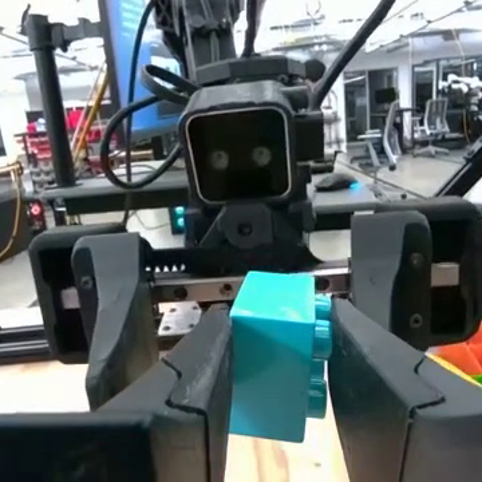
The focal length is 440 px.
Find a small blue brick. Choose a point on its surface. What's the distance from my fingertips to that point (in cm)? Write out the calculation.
Where the fingertips would meet: at (280, 320), depth ≈ 11.0 cm
Small blue brick: at (281, 339), depth ≈ 9.7 cm
Ahead = object depth - fingertip depth = 9.7 - 11.0 = -1.3 cm
Right of the fingertips ≈ -0.1 cm
Down from the fingertips ≈ 0.2 cm
Straight-line distance = √(ahead² + right² + down²) = √((-1.3)² + (-0.1)² + 0.2²) = 1.3 cm
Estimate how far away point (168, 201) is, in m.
0.990
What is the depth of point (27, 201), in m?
4.685
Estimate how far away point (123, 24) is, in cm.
84.4
